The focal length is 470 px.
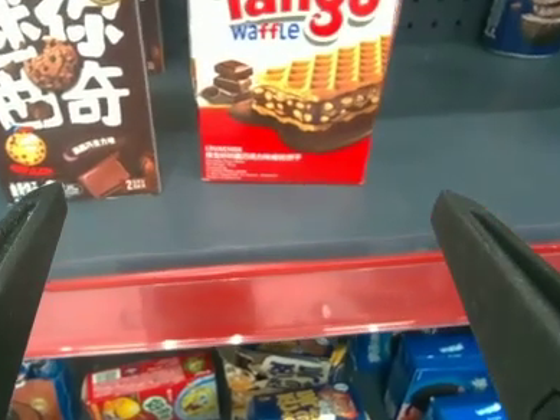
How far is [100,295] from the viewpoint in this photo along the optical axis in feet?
0.727

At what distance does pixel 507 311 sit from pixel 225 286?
153mm

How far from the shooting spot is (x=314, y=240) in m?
0.250

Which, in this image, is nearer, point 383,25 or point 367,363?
point 383,25

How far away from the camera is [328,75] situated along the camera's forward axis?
9.89 inches

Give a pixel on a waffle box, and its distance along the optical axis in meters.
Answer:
(291, 65), 0.247 meters

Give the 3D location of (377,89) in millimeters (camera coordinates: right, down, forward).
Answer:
(50, -62, 258)

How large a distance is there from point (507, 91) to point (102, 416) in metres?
0.545

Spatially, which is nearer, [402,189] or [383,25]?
[383,25]

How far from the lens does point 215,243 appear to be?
24.2 cm

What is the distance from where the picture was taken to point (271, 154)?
0.907 feet

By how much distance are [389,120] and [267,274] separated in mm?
183

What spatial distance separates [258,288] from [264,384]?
0.343 meters

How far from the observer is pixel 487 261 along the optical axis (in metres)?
0.104

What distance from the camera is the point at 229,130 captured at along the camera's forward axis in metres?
0.266

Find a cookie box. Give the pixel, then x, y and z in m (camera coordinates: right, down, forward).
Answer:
[46, 82], at (-0.112, -0.062, 0.217)

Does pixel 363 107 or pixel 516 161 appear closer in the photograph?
pixel 363 107

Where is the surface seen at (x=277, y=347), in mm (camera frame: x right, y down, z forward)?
(-4, 147, 508)

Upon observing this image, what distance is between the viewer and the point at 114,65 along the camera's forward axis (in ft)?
0.725
